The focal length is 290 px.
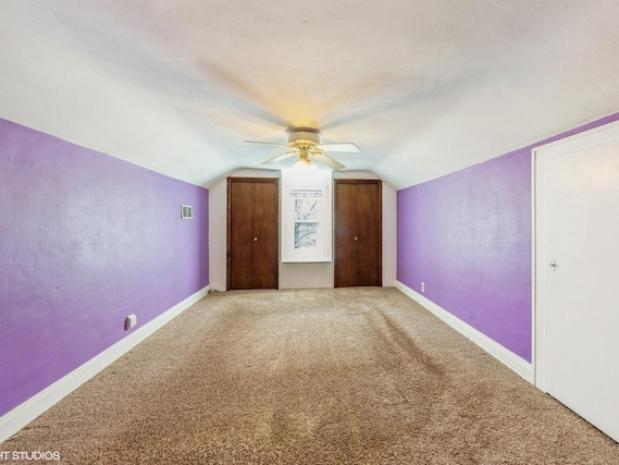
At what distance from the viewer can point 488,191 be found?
282cm

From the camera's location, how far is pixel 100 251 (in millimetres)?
2530

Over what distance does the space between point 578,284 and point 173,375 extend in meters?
3.06

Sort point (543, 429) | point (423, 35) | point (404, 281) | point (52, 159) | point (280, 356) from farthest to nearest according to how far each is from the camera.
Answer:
point (404, 281)
point (280, 356)
point (52, 159)
point (543, 429)
point (423, 35)

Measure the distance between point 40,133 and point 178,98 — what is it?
2.92 ft

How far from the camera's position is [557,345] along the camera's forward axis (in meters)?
2.01

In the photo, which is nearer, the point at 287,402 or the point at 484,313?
the point at 287,402

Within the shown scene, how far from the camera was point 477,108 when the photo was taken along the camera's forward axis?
7.11 ft

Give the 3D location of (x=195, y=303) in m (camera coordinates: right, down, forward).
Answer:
(-1.79, 1.11, 4.63)

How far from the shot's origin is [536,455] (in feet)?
4.96

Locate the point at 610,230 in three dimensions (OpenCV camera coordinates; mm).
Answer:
(1764, -12, 1642)

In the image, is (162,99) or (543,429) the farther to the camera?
(162,99)

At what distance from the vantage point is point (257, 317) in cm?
393

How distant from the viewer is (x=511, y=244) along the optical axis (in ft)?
8.21

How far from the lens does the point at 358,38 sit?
1.49 m

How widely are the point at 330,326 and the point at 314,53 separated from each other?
289 cm

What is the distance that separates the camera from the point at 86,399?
2109 millimetres

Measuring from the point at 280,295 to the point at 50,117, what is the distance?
3.83m

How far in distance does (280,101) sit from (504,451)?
2.66m

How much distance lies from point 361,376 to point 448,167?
2.58m

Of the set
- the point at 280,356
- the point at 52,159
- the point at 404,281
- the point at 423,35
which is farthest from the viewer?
the point at 404,281

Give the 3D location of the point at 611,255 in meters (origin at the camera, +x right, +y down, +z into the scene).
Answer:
(1.76, 0.13, 1.63)

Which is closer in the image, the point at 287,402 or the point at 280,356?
the point at 287,402
